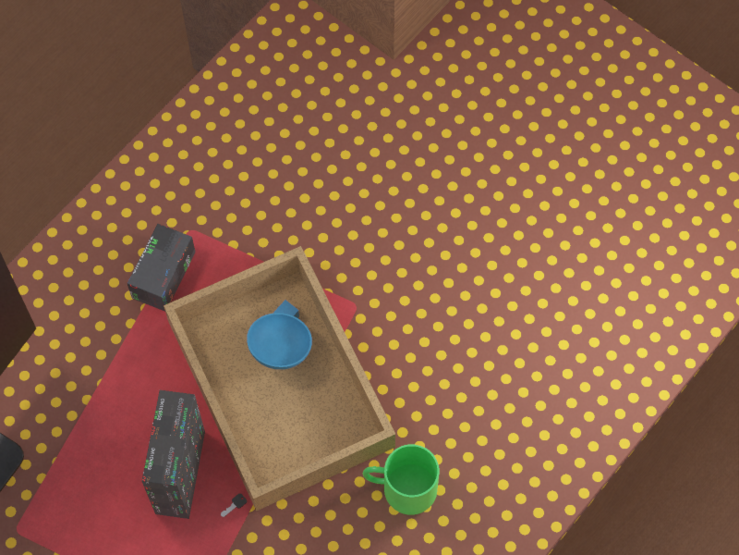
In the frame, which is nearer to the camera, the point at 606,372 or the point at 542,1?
the point at 606,372

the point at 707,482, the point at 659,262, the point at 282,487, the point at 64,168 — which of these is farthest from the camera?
the point at 64,168

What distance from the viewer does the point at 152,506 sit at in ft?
10.050

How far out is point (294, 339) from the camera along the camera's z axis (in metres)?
3.200

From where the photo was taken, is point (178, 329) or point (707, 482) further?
point (707, 482)

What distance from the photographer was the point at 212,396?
122.50 inches

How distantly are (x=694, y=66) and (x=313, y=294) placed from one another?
2.790 feet

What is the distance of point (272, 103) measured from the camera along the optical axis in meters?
3.414

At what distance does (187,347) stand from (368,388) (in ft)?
1.038

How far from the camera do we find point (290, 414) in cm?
317.4

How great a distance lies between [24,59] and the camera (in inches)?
168.00

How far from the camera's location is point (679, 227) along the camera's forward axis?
10.868 feet

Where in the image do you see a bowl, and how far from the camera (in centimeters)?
[279, 340], 319.9 centimeters

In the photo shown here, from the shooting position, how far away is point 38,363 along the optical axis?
321.7 centimetres

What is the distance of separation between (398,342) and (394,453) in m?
0.254

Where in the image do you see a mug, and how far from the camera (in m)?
(408,478), 3.130 m

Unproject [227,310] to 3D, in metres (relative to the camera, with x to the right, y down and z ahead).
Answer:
(-0.250, 0.058, 3.249)

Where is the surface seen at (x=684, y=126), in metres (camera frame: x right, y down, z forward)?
(0.580, -0.278, 3.391)

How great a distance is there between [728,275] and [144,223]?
1048 mm
